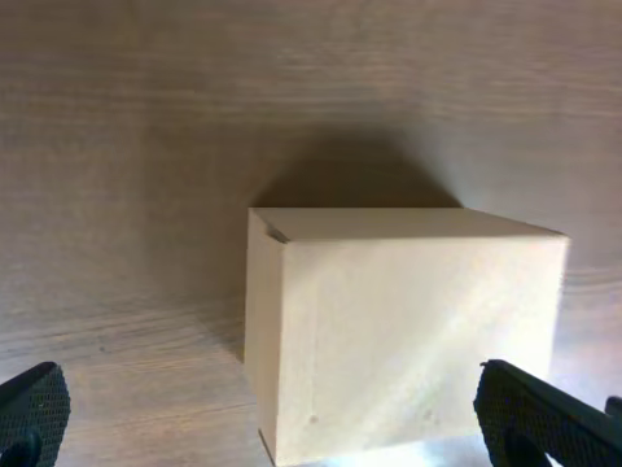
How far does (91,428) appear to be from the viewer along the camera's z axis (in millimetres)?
314

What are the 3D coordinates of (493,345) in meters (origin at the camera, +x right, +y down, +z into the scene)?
(0.118, 0.073, 0.282)

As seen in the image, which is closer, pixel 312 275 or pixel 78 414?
pixel 312 275

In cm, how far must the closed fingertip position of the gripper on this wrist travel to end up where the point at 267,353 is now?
16.9

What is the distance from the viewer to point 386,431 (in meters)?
0.27

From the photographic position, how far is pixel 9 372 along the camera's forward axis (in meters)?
0.28

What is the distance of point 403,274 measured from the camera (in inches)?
9.81

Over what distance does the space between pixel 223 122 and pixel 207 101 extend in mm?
17

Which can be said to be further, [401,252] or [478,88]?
[478,88]

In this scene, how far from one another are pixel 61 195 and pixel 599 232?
48.5cm

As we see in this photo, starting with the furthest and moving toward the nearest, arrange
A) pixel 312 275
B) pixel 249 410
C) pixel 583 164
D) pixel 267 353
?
1. pixel 583 164
2. pixel 249 410
3. pixel 267 353
4. pixel 312 275

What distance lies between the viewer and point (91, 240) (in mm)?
283

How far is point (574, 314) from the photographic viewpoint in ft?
1.49

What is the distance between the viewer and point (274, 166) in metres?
0.31

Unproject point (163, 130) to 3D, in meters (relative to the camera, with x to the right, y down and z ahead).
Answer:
(-0.102, -0.071, 0.283)

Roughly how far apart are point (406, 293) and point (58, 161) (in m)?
0.24

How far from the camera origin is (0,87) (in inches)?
9.65

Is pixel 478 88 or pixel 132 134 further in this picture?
pixel 478 88

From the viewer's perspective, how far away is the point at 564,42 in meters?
0.37

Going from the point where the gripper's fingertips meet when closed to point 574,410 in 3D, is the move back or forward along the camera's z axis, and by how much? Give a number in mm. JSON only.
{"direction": "back", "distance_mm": 22}

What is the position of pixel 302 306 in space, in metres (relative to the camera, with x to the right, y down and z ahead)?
(-0.005, 0.040, 0.231)

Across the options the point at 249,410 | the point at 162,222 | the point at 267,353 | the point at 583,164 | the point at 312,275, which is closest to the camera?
the point at 312,275

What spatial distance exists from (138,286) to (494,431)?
0.875 ft

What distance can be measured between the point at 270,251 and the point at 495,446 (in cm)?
17.2

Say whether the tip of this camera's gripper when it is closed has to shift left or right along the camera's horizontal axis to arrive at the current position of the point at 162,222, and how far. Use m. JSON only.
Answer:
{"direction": "left", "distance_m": 0.099}

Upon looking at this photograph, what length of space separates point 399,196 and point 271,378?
18.5cm

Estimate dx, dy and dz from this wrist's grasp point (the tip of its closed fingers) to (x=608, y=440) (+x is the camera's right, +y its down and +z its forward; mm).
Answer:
(51, -4, -31)
